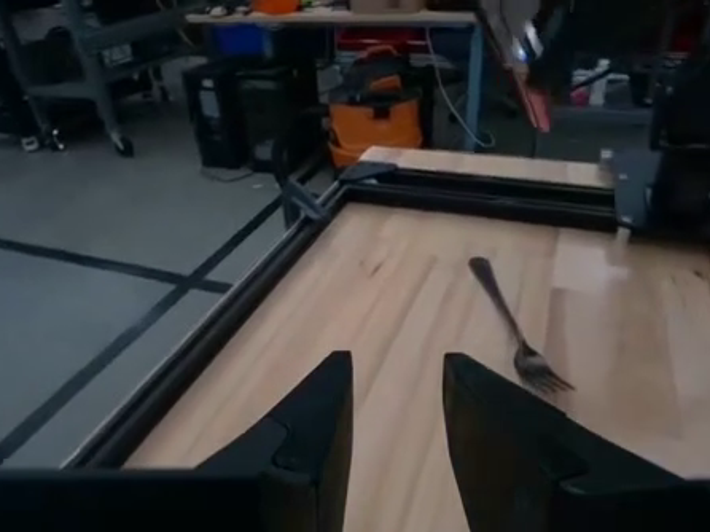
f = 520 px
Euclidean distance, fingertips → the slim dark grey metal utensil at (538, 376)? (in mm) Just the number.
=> 297
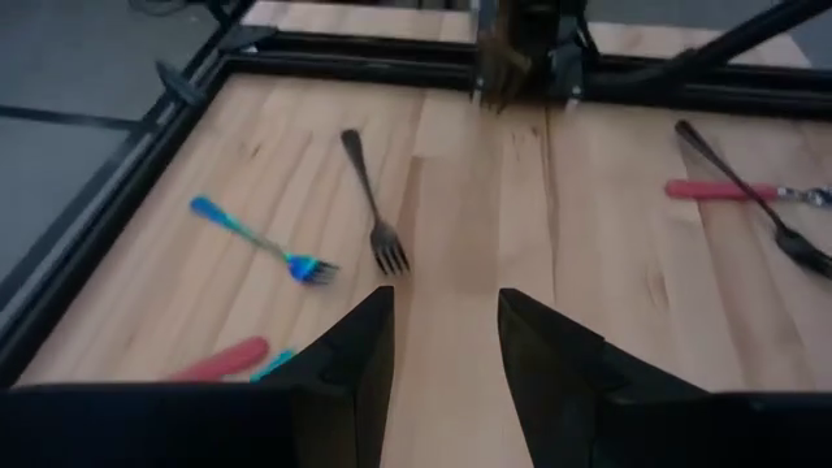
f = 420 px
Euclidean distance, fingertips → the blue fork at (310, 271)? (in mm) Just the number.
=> 260
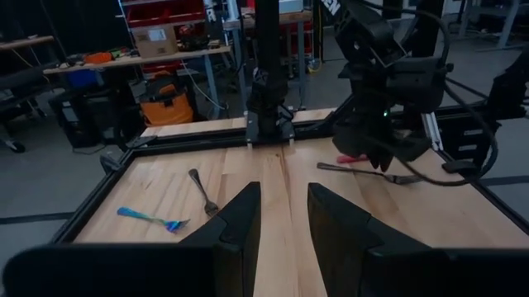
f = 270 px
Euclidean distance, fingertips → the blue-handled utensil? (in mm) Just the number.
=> 414
